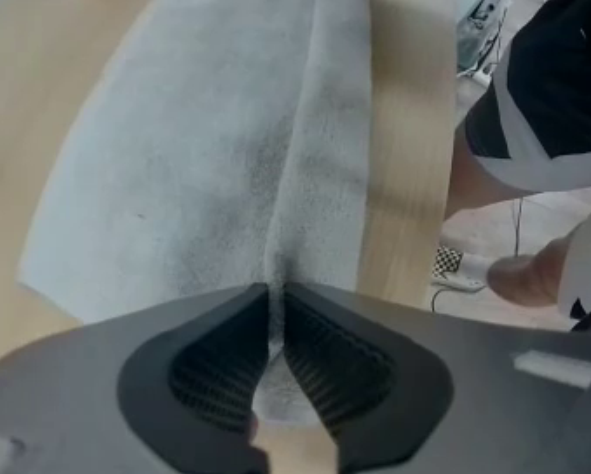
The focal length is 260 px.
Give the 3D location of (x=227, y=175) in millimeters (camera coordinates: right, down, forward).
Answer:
(-37, -33, 137)

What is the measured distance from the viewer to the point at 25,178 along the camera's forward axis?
0.144m

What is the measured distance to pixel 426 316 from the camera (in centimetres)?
8.2

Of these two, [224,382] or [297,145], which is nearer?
[224,382]

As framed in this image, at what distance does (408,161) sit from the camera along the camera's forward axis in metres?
0.138

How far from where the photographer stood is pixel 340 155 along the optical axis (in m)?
0.143

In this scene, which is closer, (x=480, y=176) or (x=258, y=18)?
(x=258, y=18)

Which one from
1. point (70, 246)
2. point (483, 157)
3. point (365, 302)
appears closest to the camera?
point (365, 302)

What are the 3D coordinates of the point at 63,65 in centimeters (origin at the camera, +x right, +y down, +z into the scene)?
(-22.3, -14.9, 15.7)

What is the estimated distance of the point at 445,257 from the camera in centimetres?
82.3

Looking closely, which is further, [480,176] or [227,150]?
[480,176]

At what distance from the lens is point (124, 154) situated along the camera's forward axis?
0.142m

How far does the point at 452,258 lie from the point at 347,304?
0.868 m

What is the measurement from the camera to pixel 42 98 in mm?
153

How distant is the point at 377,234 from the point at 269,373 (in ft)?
0.292

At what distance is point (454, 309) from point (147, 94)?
41.65 inches

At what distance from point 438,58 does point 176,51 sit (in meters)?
0.195

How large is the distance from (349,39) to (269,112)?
7.9 centimetres

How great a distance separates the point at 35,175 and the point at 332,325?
226 millimetres

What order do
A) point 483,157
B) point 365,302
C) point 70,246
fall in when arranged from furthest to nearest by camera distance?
1. point 483,157
2. point 70,246
3. point 365,302

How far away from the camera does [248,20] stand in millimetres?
151

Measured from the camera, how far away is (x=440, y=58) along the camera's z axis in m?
0.144

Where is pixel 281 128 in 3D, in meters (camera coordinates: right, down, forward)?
(-0.007, -0.062, 0.142)
